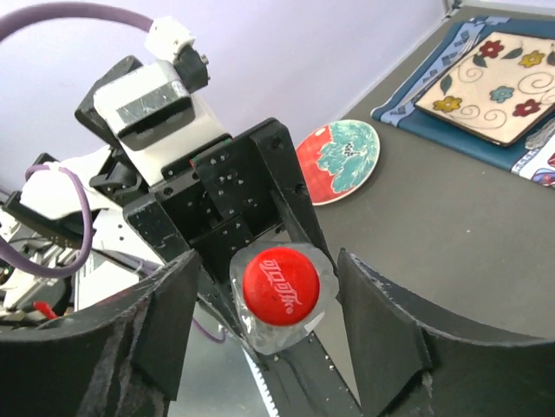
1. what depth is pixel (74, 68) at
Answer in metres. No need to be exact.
roughly 0.60 m
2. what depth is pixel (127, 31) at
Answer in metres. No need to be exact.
roughly 0.60 m
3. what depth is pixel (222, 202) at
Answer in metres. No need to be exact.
roughly 0.22 m
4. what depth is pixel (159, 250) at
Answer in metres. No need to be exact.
roughly 0.20 m
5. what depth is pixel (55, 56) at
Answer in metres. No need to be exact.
roughly 0.58 m
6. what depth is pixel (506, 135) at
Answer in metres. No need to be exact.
roughly 0.53 m
